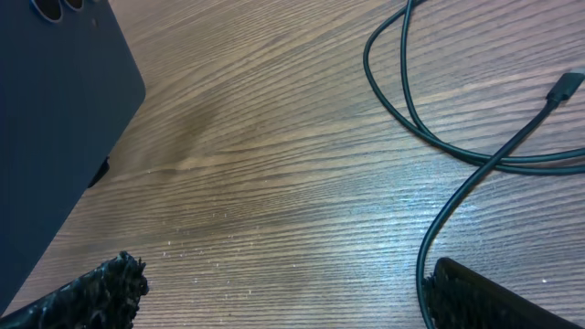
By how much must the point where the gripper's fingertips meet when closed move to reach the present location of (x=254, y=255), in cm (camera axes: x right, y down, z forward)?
(-2.9, 4.2, 15.1)

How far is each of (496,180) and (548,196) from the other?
0.029m

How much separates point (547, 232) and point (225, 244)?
230 mm

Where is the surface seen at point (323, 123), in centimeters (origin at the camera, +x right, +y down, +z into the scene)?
(2.9, -3.5, 26.3)

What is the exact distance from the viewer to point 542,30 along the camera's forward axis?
8.65 inches

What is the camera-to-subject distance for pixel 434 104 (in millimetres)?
232

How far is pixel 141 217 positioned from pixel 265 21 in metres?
0.253

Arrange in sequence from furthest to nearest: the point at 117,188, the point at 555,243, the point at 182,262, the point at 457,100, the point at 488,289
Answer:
the point at 117,188 → the point at 182,262 → the point at 457,100 → the point at 555,243 → the point at 488,289

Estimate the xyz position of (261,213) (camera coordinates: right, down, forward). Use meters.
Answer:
(-0.024, 0.043, 0.256)

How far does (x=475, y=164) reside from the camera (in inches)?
8.12

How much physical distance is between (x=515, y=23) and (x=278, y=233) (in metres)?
0.250

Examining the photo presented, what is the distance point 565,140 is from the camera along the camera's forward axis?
19.2 cm

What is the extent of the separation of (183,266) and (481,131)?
0.268m

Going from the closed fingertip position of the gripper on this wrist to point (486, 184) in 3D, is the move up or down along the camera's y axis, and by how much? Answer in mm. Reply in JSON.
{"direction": "up", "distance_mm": 20}

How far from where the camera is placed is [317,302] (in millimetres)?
215

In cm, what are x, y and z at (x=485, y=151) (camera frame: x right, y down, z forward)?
(13.8, -0.8, 20.7)

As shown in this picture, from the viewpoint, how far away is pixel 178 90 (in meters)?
0.351

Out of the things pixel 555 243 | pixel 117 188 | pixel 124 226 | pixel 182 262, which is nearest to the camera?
pixel 555 243

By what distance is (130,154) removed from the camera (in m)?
0.346

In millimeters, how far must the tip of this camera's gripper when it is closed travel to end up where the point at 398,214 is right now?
144

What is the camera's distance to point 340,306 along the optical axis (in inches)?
8.21

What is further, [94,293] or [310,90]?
[310,90]

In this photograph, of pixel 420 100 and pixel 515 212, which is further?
pixel 420 100

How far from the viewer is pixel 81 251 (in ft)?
1.060

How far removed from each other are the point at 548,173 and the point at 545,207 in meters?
0.023

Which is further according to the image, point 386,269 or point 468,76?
point 468,76

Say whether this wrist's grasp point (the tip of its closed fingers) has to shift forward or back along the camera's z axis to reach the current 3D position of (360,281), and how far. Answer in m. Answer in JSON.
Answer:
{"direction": "forward", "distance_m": 0.115}
